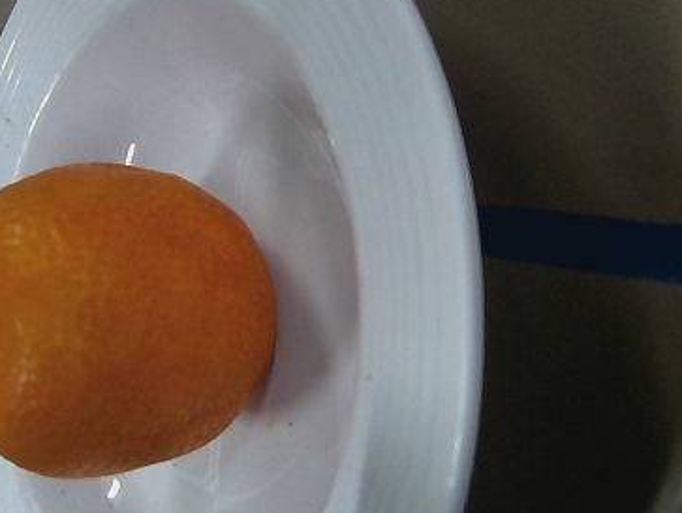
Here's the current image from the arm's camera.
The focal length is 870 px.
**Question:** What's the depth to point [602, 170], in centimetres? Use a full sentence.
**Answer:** From where the picture was taken, point [602, 170] is about 16 cm away.

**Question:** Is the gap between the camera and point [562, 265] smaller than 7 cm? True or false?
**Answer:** False

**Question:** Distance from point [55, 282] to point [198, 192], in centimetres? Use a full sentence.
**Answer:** Going straight from point [198, 192] to point [55, 282] covers 5 cm.

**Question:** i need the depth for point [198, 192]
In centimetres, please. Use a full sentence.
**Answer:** By my estimate, point [198, 192] is 20 cm from the camera.

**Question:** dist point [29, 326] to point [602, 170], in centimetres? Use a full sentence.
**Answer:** Measured point to point, point [29, 326] and point [602, 170] are 11 cm apart.

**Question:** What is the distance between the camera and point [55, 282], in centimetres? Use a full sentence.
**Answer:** In this image, the depth of point [55, 282] is roughly 17 cm.

